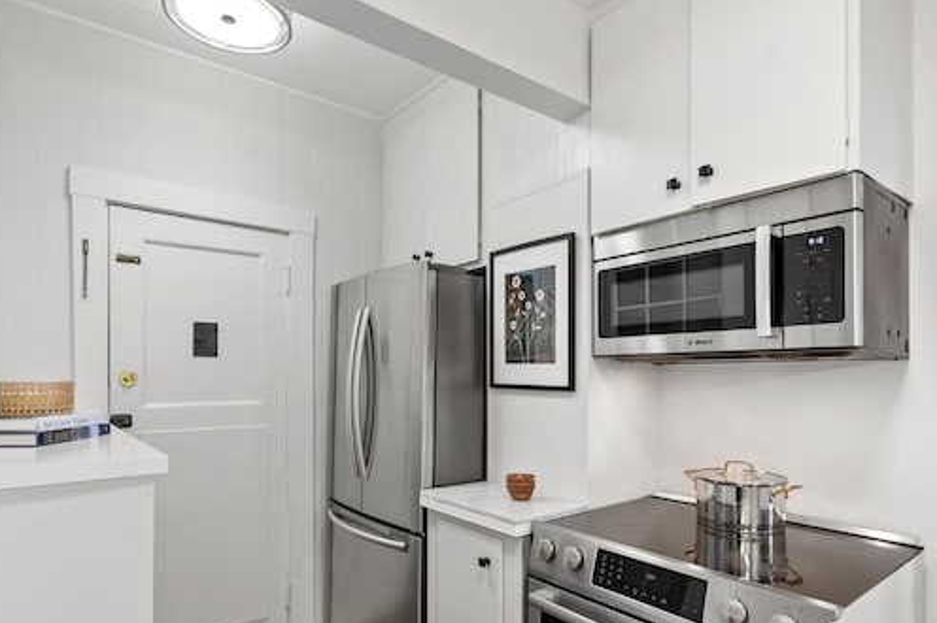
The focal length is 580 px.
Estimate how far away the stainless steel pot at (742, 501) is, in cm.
160.1
